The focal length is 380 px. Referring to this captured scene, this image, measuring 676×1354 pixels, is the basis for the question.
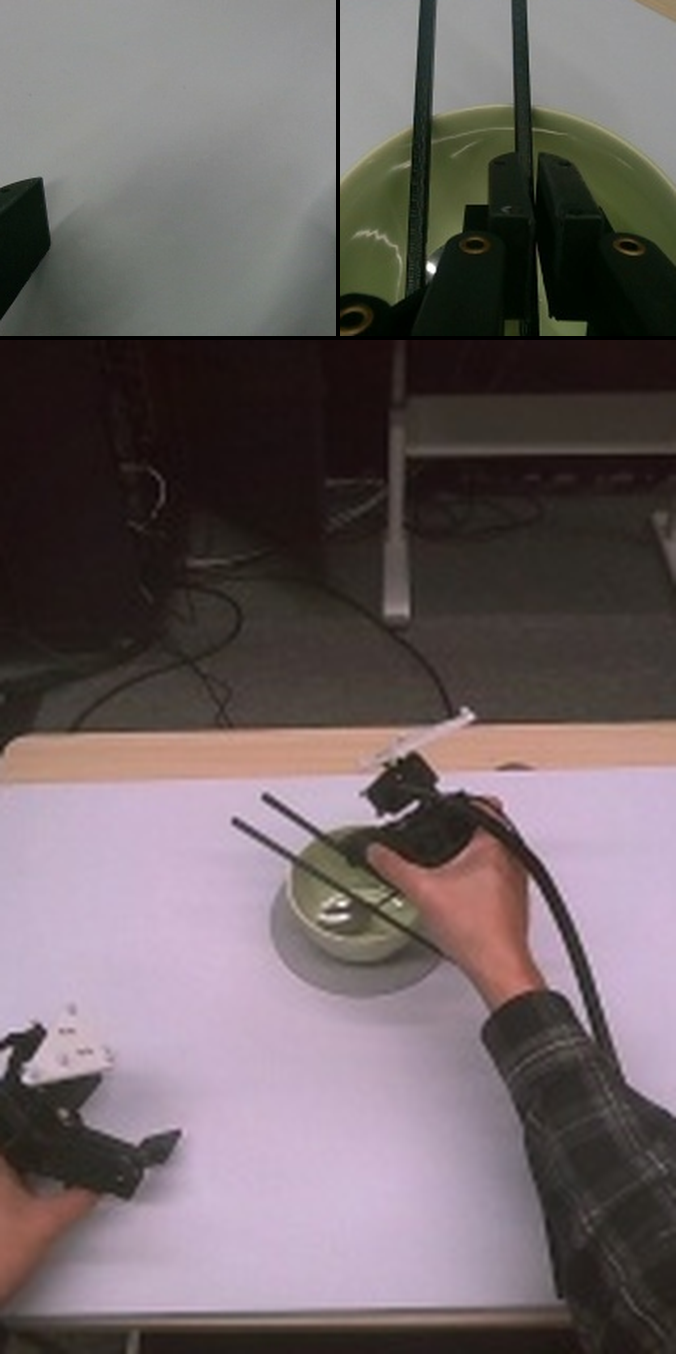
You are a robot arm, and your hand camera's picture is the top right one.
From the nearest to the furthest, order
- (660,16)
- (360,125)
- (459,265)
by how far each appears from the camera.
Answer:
(459,265) < (360,125) < (660,16)

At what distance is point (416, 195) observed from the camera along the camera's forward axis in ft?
0.35

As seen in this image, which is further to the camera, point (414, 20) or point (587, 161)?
point (414, 20)

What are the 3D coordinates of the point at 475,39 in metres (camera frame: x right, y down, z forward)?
(-0.021, -0.084, 0.243)

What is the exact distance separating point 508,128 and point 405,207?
0.05 meters

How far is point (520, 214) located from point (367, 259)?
0.281 ft

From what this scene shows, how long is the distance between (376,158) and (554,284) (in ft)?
0.25

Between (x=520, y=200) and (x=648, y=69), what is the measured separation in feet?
0.58

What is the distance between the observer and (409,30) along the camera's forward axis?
250 mm

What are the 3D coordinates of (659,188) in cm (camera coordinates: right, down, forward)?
(4.6, 0.6, 11.9)

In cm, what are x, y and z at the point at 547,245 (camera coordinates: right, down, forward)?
(0.8, 1.6, 8.1)

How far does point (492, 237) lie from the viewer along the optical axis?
7.3cm

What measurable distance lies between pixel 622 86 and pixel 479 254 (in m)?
0.18

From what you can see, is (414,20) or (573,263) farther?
(414,20)

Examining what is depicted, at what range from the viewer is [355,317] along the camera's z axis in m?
0.06

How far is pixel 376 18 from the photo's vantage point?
257 mm

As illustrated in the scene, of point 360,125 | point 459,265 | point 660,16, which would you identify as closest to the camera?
point 459,265

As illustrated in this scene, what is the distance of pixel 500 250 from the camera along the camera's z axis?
0.227 feet

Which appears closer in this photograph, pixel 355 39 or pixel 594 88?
pixel 594 88

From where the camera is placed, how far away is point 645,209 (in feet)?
0.41

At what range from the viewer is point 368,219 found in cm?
13.4

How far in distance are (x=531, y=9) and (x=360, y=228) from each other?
0.19m

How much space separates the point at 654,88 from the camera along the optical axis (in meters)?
0.22
